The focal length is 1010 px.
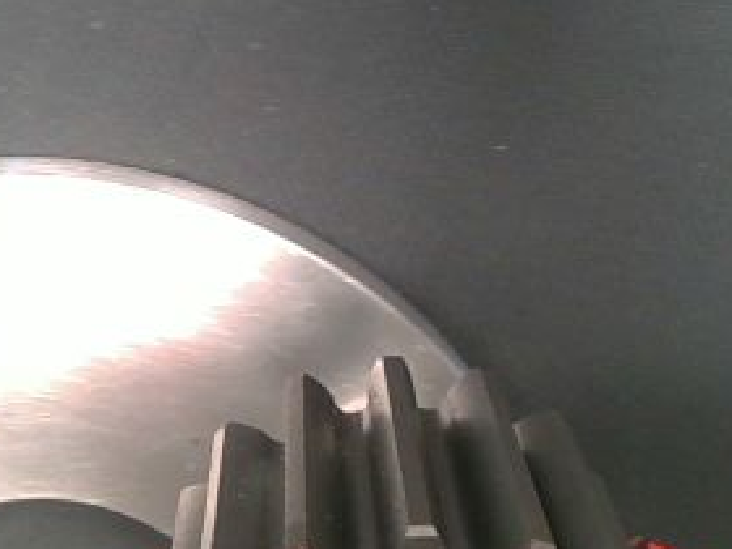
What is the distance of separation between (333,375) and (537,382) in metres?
0.027

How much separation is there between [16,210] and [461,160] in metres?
0.052

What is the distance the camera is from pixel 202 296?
0.119 meters

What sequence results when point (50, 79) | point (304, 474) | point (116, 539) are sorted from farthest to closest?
point (116, 539) → point (50, 79) → point (304, 474)

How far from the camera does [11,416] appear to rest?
4.82 inches

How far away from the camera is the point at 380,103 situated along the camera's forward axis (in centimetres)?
11.8

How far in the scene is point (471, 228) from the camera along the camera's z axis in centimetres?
12.4

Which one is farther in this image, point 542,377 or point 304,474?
point 542,377

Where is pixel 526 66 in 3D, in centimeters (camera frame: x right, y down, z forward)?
(1.8, -2.3, 11.7)

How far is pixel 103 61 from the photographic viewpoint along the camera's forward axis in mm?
115

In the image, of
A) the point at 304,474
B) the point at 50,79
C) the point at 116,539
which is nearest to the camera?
the point at 304,474

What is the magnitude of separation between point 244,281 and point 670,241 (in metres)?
0.052

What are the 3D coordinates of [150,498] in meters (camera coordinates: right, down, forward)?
(-0.028, 0.029, 0.128)

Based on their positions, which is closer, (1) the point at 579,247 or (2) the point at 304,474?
(2) the point at 304,474

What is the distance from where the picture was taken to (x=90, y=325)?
0.119m

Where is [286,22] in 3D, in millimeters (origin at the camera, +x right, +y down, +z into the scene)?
(-9, -28, 114)

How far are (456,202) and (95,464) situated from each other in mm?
56

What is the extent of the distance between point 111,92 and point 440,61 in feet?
0.124

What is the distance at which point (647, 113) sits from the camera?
12.0 centimetres

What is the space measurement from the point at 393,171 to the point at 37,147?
0.042m

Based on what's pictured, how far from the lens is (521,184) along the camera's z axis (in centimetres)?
12.2

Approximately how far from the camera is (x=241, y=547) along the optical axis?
79mm
